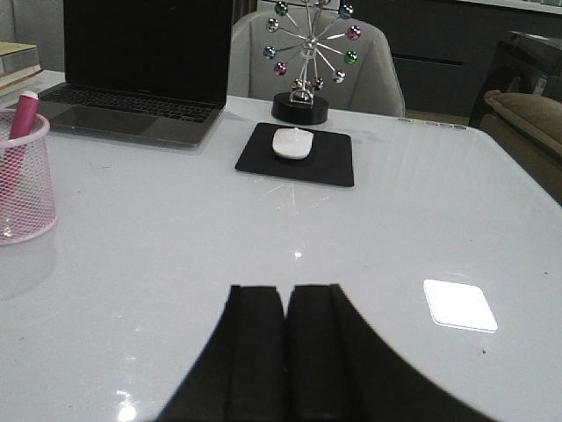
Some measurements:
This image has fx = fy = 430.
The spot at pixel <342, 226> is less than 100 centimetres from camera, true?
Yes.

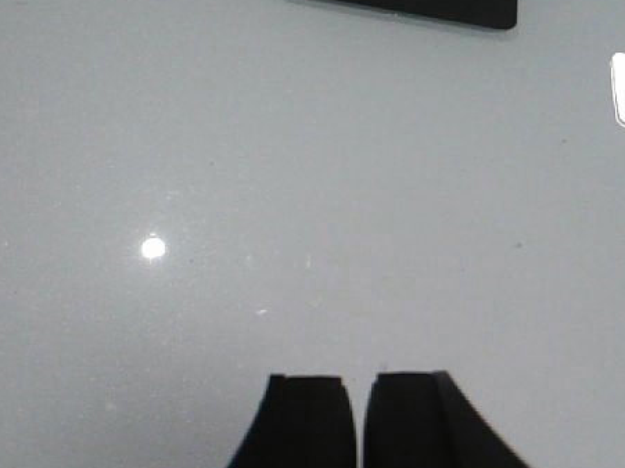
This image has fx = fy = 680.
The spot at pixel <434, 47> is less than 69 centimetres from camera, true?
Yes.

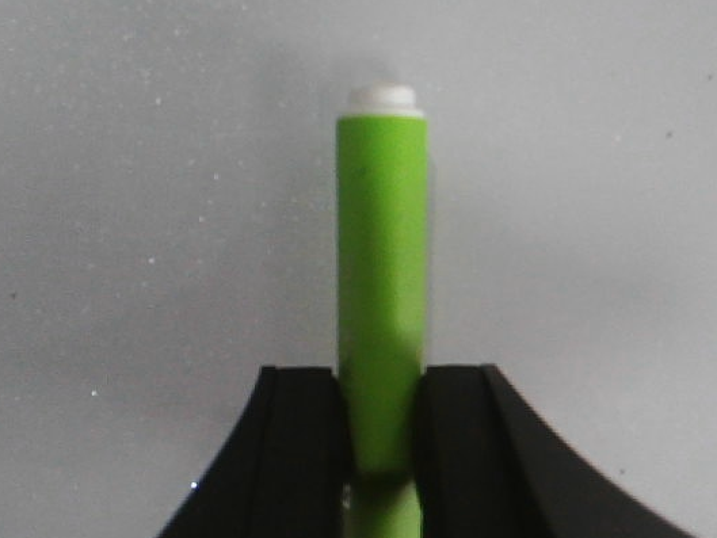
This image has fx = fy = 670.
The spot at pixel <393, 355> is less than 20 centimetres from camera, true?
Yes.

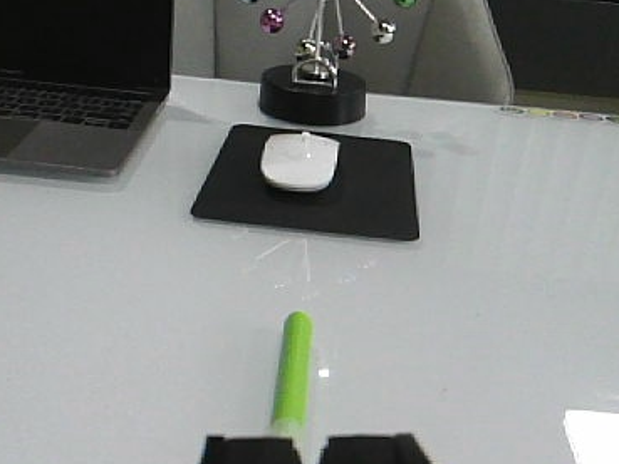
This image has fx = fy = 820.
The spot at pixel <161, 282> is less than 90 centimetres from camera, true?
Yes.

